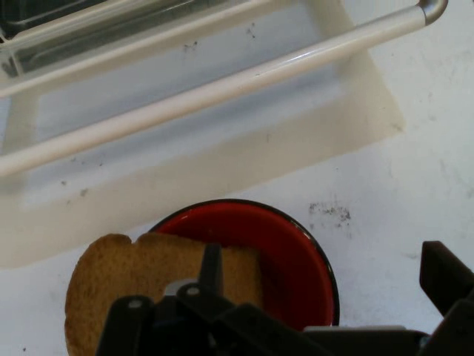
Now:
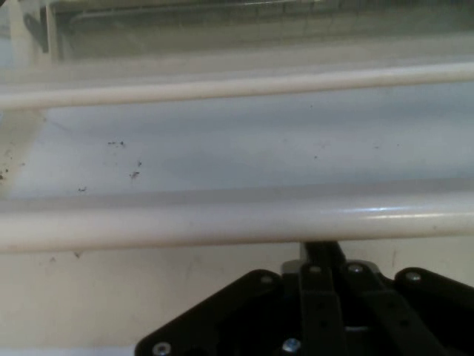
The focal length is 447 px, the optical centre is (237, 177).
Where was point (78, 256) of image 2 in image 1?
[83, 196]
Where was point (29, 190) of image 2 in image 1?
[38, 171]
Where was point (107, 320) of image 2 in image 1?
[112, 221]
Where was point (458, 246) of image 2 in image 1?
[302, 121]
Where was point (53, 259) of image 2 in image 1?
[68, 202]
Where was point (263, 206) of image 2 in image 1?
[163, 102]
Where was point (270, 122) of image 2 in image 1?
[182, 86]
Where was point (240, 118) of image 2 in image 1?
[162, 89]
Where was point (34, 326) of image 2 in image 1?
[69, 238]
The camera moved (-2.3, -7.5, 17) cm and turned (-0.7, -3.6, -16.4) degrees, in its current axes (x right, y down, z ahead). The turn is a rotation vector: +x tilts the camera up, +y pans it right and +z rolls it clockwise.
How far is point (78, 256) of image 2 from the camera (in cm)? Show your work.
Same point in image 1: (83, 196)
Lens distortion: small
With the camera's turn undone = (83, 196) rotated by (0.7, 3.6, 16.4) degrees = (115, 151)
Disparity in y = 151 − 256 = -105 px
Pixels from centre = 151 − 177 = -26 px
Depth = (focal length × move down − pixels from centre × move ahead) / disparity = (447 × (-7.5) − (-26) × 17) / (-105) = (-3352.5 − (-442)) / (-105) = -2910.5 / (-105) = 27.7 cm
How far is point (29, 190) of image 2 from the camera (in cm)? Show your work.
Same point in image 1: (38, 171)
Lens distortion: small
With the camera's turn undone = (38, 171) rotated by (0.7, 3.6, 16.4) degrees = (80, 115)
Disparity in y = 115 − 190 = -75 px
Pixels from centre = 115 − 177 = -62 px
Depth = (focal length × move down − pixels from centre × move ahead) / disparity = (447 × (-7.5) − (-62) × 17) / (-75) = (-3352.5 − (-1054)) / (-75) = -2298.5 / (-75) = 30.6 cm
